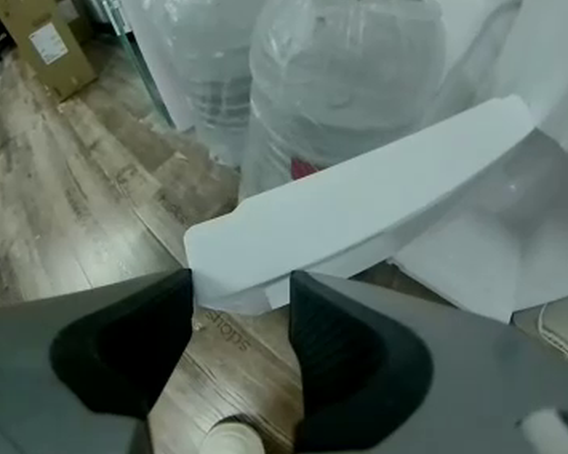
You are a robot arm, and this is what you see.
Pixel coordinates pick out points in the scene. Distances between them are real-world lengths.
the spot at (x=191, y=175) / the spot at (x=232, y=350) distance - 42.4 cm
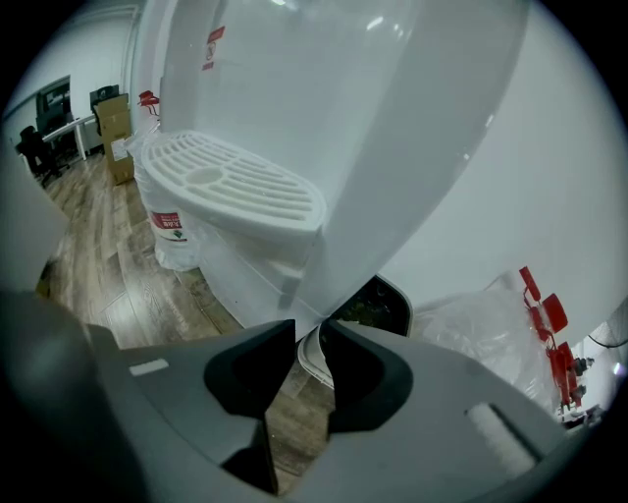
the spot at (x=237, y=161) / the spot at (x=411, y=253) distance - 40.0 cm
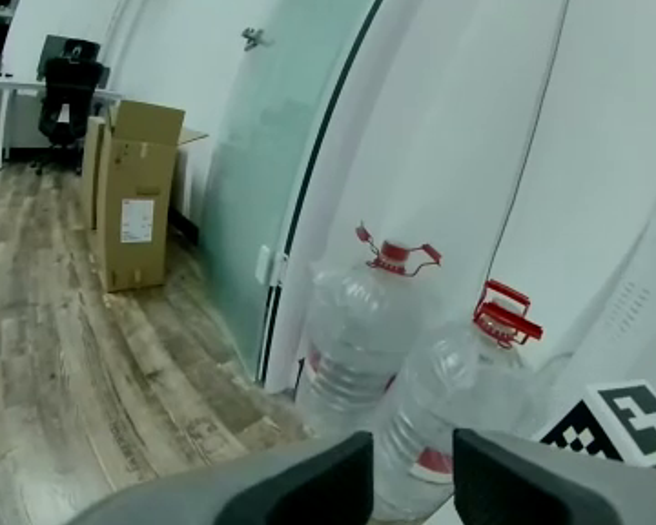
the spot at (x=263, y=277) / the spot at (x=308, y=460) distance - 63.1 cm
